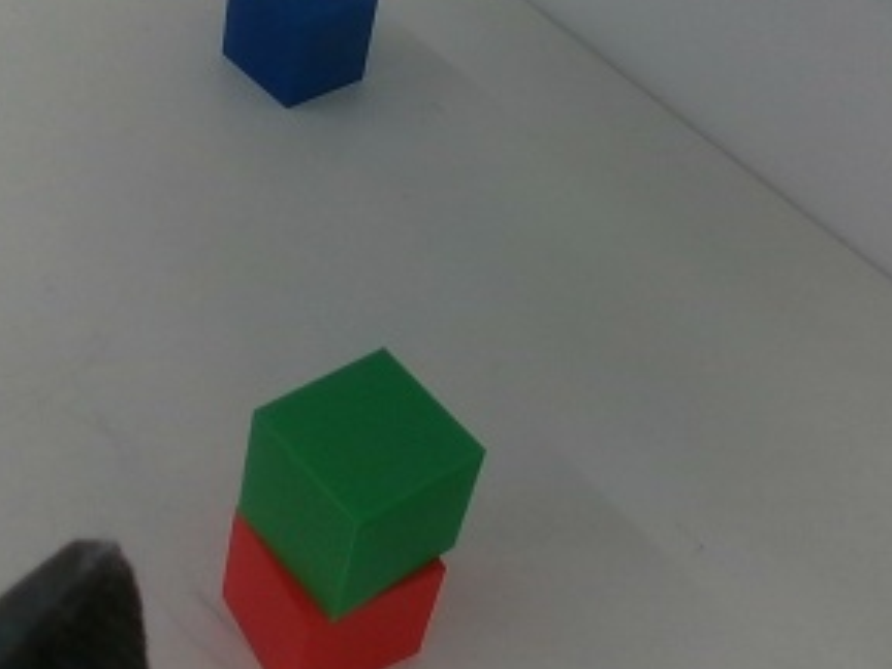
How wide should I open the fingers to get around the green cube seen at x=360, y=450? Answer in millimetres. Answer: About 71 millimeters.
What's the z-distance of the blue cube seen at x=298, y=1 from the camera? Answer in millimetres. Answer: About 658 millimeters.
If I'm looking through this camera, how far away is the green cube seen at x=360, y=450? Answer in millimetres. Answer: About 414 millimeters.
